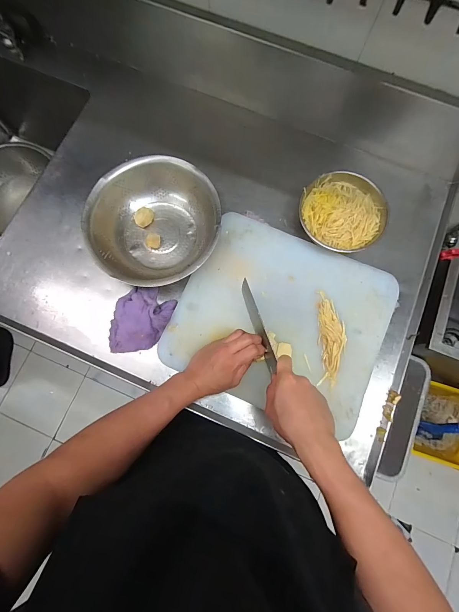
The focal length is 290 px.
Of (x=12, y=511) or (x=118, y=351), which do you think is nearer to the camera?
(x=12, y=511)

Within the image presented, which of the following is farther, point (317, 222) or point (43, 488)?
point (317, 222)

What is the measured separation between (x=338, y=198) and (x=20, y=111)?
46.44 inches

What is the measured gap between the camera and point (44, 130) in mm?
1136

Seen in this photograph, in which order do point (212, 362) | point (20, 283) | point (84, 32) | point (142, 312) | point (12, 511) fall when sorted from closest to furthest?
point (12, 511), point (212, 362), point (142, 312), point (20, 283), point (84, 32)

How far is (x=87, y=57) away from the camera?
70.8 cm

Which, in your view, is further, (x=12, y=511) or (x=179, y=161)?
(x=179, y=161)

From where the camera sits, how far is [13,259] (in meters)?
0.60

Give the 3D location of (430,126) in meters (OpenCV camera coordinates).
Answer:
(0.428, -0.381, 0.612)

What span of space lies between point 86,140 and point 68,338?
0.45 metres

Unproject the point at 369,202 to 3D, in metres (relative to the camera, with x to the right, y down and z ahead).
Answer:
(0.282, -0.209, 0.578)

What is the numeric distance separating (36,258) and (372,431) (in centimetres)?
75.7

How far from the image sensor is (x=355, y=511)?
1.072 ft

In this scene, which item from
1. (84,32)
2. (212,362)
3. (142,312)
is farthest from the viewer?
(84,32)

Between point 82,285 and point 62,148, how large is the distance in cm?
33.3

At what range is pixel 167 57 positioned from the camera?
26.11 inches

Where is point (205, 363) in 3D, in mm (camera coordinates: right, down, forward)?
(-41, 98, 486)

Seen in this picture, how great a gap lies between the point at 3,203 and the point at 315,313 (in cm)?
109.1

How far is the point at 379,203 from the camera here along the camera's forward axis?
0.58 metres

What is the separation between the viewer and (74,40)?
2.278ft

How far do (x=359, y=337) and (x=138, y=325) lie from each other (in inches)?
16.79

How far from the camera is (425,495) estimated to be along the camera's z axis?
1.28 meters

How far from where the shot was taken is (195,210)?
2.032 feet
